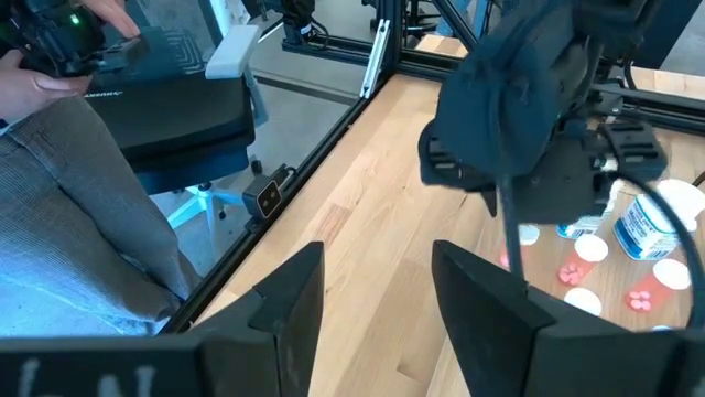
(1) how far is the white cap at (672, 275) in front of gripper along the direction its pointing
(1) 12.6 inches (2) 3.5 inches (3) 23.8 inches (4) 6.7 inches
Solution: (4)
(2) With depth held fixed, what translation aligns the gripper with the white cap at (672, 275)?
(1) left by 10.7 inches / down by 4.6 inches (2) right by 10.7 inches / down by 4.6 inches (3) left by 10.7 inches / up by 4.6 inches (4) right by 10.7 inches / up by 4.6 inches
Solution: (2)
